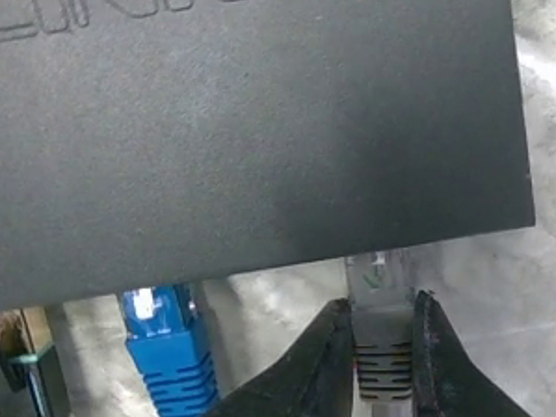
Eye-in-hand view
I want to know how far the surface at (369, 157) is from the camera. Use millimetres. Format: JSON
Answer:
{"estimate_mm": 126}
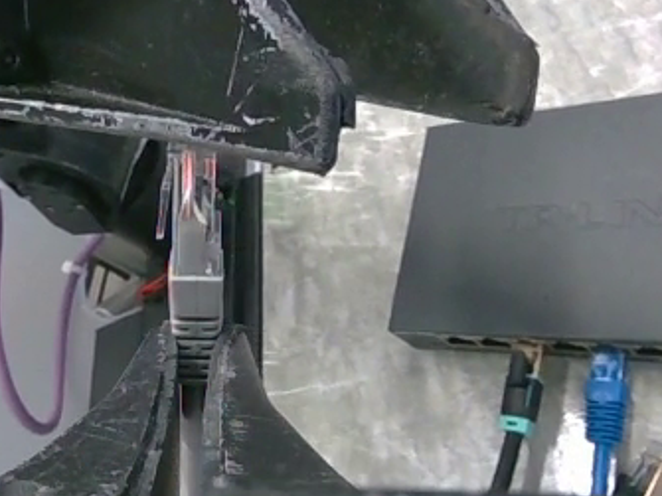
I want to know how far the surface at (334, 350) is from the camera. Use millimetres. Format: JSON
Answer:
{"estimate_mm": 379}
